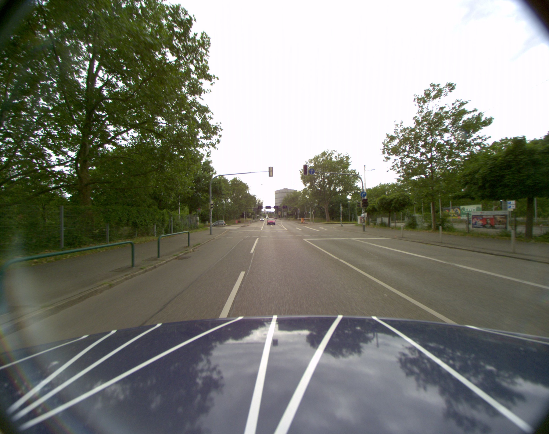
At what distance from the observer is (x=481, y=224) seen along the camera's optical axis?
12814 millimetres

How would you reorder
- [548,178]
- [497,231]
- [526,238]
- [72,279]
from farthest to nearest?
[497,231] > [526,238] > [548,178] > [72,279]

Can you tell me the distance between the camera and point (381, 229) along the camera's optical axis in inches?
852

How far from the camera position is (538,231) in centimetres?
1015

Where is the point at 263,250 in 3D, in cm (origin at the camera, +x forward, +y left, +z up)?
(990, 61, -159)

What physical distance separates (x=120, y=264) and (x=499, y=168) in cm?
1740

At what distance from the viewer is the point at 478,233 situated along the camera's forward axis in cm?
1303

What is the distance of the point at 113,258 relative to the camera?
810cm

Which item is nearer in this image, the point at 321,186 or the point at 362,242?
the point at 362,242

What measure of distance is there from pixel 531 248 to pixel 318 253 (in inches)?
381

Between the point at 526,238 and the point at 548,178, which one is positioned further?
the point at 526,238

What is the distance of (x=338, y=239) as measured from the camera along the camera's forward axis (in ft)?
47.9

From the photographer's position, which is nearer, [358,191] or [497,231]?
[497,231]

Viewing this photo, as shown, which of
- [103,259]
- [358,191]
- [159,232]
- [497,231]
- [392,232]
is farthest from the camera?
[358,191]

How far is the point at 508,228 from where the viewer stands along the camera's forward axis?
1142 centimetres

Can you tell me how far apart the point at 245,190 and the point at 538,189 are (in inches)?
2598

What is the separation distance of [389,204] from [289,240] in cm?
1284

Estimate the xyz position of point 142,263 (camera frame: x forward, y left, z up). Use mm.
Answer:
(7248, 5014, -1683)

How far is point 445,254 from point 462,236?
6651 mm

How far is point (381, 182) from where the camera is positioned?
251 feet

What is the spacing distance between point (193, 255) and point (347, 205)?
58667 mm

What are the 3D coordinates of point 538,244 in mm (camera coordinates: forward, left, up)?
(9357, -12783, -1229)

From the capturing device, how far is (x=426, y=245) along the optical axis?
36.0 ft
